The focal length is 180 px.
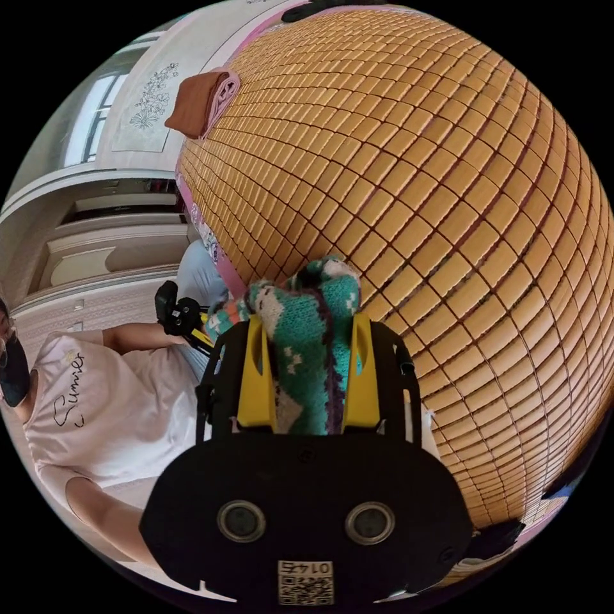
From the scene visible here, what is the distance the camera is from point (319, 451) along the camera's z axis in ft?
0.147

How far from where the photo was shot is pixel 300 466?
0.135 feet
